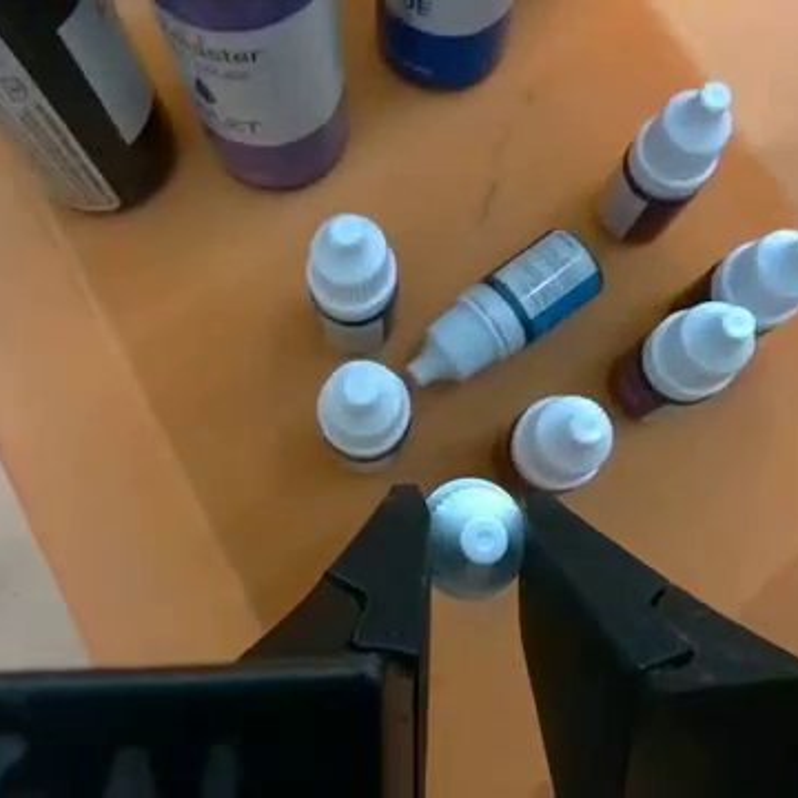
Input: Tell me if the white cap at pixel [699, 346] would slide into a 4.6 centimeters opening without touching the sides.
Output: yes
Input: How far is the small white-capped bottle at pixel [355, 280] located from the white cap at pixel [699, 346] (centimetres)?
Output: 6.4
